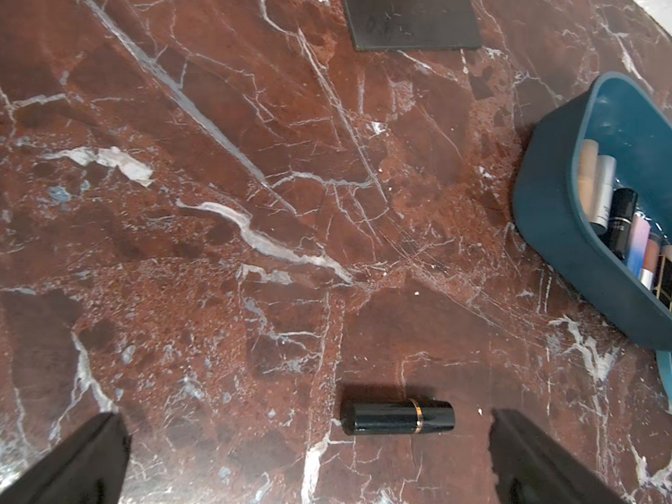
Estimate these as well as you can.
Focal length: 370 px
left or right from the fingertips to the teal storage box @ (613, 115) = Right
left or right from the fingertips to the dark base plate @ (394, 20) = Right
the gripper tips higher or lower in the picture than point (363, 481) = Higher
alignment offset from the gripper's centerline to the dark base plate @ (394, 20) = Right: 8 centimetres, up: 9 centimetres
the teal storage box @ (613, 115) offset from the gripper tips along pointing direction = 29 centimetres
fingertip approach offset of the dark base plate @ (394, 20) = 29 centimetres
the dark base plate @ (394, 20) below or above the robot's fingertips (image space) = Above
